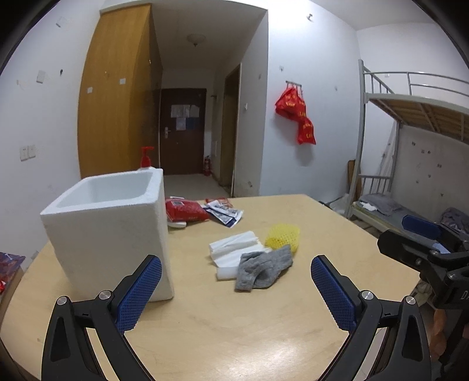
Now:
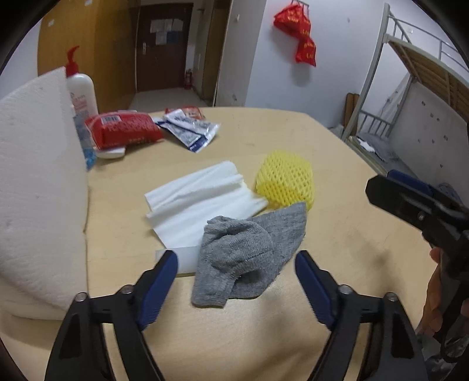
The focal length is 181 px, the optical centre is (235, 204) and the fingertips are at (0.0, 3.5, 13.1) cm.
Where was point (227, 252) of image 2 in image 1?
[251, 262]
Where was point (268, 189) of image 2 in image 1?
[272, 242]
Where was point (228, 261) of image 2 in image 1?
[252, 266]
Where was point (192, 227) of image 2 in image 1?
[233, 260]
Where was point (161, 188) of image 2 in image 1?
[217, 242]
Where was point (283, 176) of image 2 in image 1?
[279, 235]
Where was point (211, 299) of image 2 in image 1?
[244, 285]
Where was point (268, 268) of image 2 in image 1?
[271, 270]
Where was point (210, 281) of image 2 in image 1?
[244, 276]
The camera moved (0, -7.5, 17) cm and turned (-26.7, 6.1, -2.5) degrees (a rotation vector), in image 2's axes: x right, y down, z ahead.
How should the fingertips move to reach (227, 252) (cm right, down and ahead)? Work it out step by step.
Same point in image 1: (251, 262)
Lens distortion: small
Without the rotation = (251, 262) rotated by (26.7, -6.1, 2.5) degrees = (231, 176)
Shift in y = 176 - 252 = -76 px
Pixels from centre = 176 - 204 = -28 px
Depth = (focal length * move down - pixels from centre * move ahead) / shift = (181 * (-7.5) - (-28) * 17) / (-76) = (-1357.5 - (-476)) / (-76) = -881.5 / (-76) = 11.6 cm
Right of the camera = (x - centre x) * depth / focal length = (227 - 235) * 11.6 / 181 = -0.5 cm
Down from the camera = (y - centre y) * depth / focal length = (252 - 204) * 11.6 / 181 = 3.1 cm
Offset = (right, down, depth) - fingertips = (-0.5, 3.1, 11.6) - (0.0, 3.5, 13.1) = (-0.5, -0.4, -1.5) cm
Between the fingers? yes
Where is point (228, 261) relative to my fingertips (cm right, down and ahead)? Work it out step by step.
Same point in image 1: (252, 266)
Lens distortion: small
Without the rotation = (252, 266) rotated by (26.7, -6.1, 2.5) degrees = (231, 179)
Shift in y = 179 - 261 = -82 px
Pixels from centre = 179 - 204 = -25 px
Depth = (focal length * move down - pixels from centre * move ahead) / shift = (181 * (-7.5) - (-25) * 17) / (-82) = (-1357.5 - (-425)) / (-82) = -932.5 / (-82) = 11.4 cm
Right of the camera = (x - centre x) * depth / focal length = (228 - 235) * 11.4 / 181 = -0.4 cm
Down from the camera = (y - centre y) * depth / focal length = (261 - 204) * 11.4 / 181 = 3.6 cm
Offset = (right, down, depth) - fingertips = (-0.4, 3.6, 11.4) - (0.0, 3.5, 13.1) = (-0.4, 0.1, -1.7) cm
Between the fingers? yes
